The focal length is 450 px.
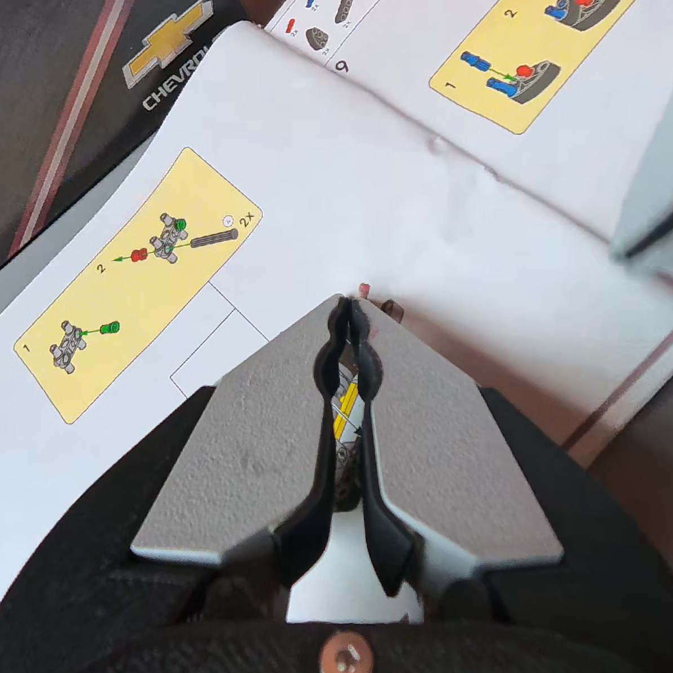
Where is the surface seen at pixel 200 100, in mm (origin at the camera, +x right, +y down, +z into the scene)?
(-50, -87, 172)

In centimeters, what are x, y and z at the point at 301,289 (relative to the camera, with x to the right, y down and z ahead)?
(-1.2, -1.5, 15.4)

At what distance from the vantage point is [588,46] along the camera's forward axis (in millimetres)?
151

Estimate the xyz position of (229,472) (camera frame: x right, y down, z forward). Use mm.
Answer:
(-18, 23, 77)

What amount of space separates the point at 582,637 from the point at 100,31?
0.206 metres

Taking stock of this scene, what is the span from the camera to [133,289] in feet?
0.565

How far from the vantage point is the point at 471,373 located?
5.22 inches

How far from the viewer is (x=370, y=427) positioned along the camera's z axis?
0.087 metres

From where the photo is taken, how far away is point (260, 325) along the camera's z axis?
156mm

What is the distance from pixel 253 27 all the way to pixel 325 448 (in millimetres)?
173

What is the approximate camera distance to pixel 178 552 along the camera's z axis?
6.4 centimetres

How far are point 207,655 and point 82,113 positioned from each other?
0.618 ft

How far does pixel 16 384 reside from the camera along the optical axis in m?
0.178

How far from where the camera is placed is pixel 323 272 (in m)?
0.153

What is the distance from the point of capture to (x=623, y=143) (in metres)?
0.140
